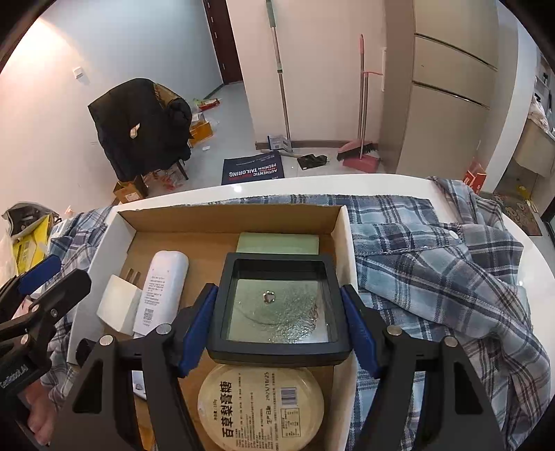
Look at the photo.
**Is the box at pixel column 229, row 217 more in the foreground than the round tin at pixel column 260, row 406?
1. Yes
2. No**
2. No

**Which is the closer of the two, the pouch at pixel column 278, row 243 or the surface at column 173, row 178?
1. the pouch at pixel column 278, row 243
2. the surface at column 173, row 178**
1. the pouch at pixel column 278, row 243

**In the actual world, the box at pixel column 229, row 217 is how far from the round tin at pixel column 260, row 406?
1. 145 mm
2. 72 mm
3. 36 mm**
1. 145 mm

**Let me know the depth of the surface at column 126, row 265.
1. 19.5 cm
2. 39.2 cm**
1. 19.5 cm

